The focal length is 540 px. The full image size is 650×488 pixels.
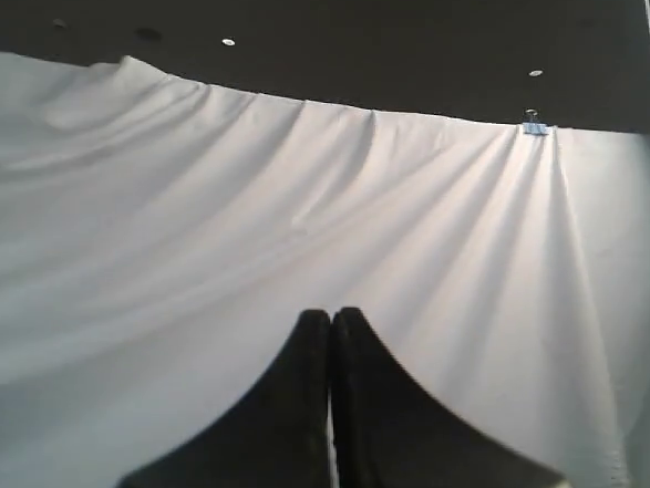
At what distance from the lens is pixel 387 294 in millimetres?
726

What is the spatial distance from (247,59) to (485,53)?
0.362 metres

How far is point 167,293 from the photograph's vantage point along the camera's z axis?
66.4cm

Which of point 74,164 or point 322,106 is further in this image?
point 322,106

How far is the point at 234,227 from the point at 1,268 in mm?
257

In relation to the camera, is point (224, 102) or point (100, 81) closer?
point (100, 81)

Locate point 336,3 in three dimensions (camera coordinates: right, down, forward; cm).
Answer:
(1.6, -34.1, 76.6)

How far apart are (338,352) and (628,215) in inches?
38.67

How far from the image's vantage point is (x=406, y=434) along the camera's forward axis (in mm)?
69

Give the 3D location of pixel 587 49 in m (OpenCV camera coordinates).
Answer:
(0.396, -0.294, 0.820)

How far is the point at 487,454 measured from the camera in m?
0.064

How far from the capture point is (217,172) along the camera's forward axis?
0.658 metres

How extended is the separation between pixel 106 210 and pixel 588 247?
2.484 feet

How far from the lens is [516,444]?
89.5 centimetres

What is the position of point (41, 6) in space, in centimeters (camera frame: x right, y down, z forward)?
(-37.3, -31.3, 71.4)

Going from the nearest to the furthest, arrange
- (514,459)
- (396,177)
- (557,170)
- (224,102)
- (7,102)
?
(514,459), (7,102), (224,102), (396,177), (557,170)

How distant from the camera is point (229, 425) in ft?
0.237

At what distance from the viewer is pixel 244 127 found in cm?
66.3

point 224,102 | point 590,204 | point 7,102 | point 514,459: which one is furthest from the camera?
point 590,204

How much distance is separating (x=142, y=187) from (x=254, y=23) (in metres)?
0.300

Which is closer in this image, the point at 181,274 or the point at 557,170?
the point at 181,274

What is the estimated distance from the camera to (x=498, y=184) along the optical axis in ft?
2.562

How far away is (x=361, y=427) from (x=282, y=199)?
611 mm
